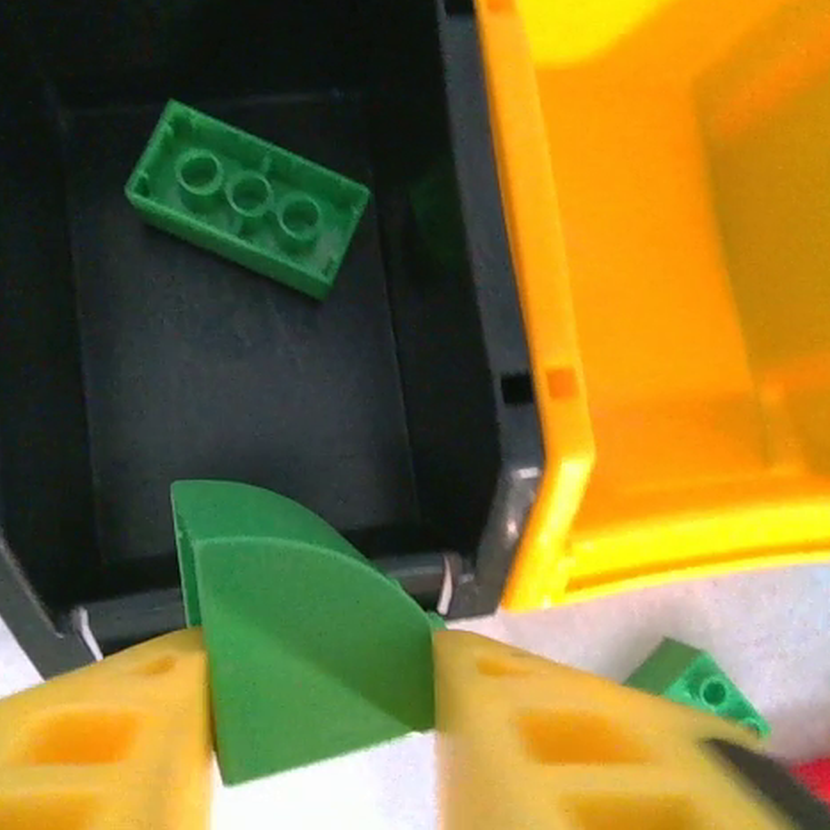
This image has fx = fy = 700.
How wide do my fingers need to spread to hold the green brick at pixel (x=210, y=182)? [inches] Return JSON.
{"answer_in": 1.4}

The black bin at pixel (x=123, y=363) and the green brick at pixel (x=210, y=182): distance? [inches] Return JSON.
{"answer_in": 2.4}

Check the length of the green brick at pixel (x=210, y=182). [inches] Return JSON.
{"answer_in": 2.6}

